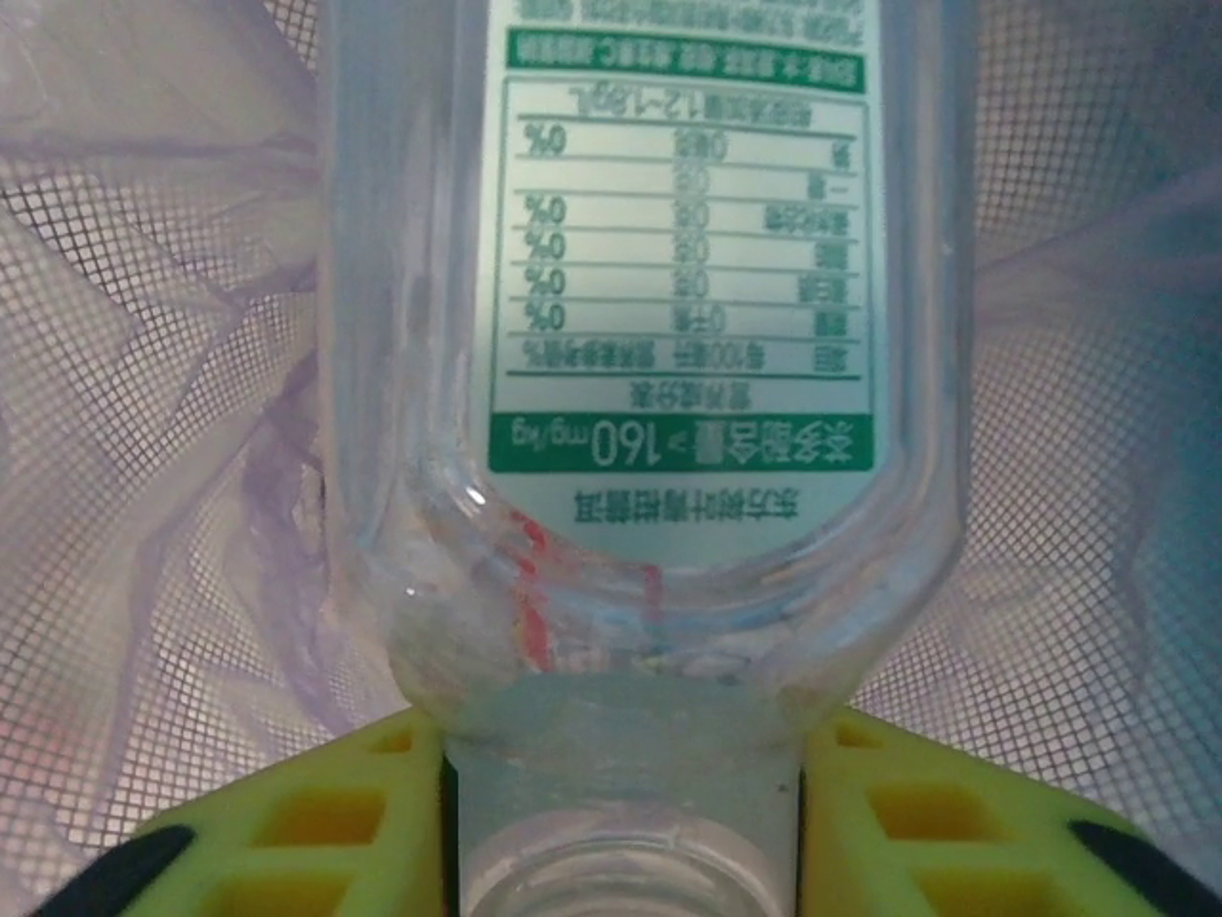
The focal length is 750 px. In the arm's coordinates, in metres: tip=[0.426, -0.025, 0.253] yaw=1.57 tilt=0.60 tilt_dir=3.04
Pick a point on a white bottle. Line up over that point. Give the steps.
White bottle: at (646, 266)
Going straight down, the gripper lands at: (624, 743)
Gap right in the picture ≈ 0.000 m
Gap up in the picture ≈ 0.051 m
Picture right, in the arm's axes = (cos(yaw), sin(yaw)) = (cos(1.57), sin(1.57)) = (0.001, 1.000)
Picture up, in the arm's axes = (-sin(yaw), cos(yaw)) = (-1.000, 0.001)
Move = gap right × picture right + gap up × picture up = 0.000 × (0.001, 1.000) + 0.051 × (-1.000, 0.001) = (-0.051, 0.000) m
Goal = tip + move = (0.426, -0.025) + (-0.051, 0.000) = (0.375, -0.025) m
Length of the move = √((-0.051)² + 0.000²) = 0.051 m
Lined up to begin with (within 0.02 m)? 0.051 ≥ 0.02, so no
